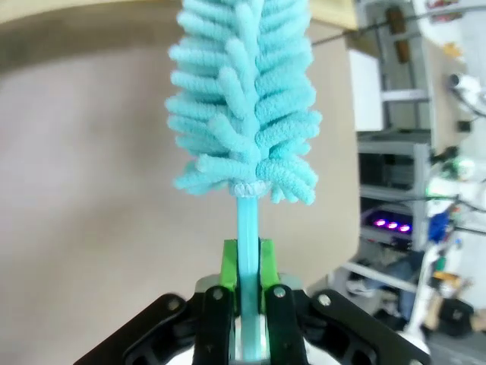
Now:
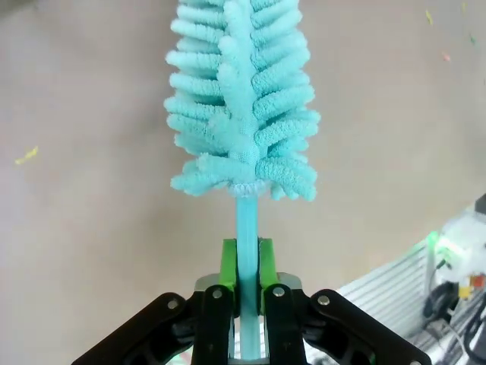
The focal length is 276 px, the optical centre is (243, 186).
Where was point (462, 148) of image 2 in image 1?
hidden
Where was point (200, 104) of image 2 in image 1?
moved
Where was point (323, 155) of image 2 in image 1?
[20, 297]
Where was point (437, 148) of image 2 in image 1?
[171, 281]
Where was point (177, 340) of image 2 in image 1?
on the gripper
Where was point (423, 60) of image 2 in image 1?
[146, 188]
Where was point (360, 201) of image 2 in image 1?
[69, 334]
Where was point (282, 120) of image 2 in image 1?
moved
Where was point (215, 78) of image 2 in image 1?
moved
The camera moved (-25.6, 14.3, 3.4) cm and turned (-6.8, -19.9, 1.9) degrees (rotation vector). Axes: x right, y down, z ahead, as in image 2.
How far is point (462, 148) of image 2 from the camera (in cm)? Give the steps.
Same point in image 1: hidden, so can't triangulate
Depth by eye ≈ 36.0 cm
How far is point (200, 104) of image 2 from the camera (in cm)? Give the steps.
Same point in image 1: it moved, so can't triangulate
Depth by eye ≈ 11.3 cm
